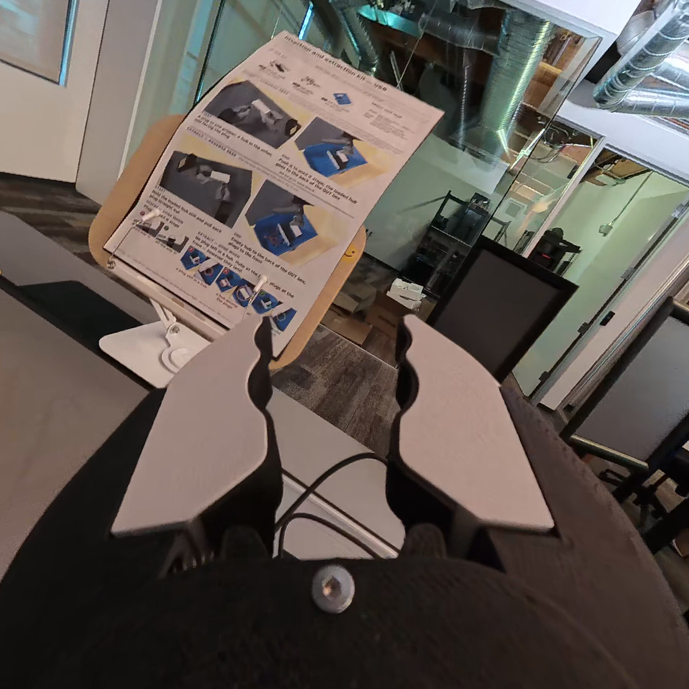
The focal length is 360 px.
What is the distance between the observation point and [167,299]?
0.45m

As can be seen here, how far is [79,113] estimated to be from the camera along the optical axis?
9.143 ft

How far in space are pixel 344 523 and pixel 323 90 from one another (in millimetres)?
596

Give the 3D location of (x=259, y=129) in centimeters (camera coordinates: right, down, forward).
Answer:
(-11.4, -28.8, 47.3)

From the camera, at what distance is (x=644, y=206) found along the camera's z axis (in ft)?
12.78

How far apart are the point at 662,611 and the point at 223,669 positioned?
6.0 centimetres

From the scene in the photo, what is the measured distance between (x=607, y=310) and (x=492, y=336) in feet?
11.38

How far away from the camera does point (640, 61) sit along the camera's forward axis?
2219 mm

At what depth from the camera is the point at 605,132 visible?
122.71 inches

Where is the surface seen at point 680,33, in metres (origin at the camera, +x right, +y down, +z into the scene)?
(1.831, -1.700, 1.968)

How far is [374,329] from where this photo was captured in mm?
3645

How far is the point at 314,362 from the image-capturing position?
7.891 ft

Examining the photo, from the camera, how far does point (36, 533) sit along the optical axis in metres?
0.06

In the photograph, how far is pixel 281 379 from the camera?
6.716 feet

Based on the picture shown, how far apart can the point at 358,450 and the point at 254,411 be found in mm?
558

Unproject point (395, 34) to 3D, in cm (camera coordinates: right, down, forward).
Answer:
(66.2, -408.6, 467.5)

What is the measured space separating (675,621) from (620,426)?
2.686 ft
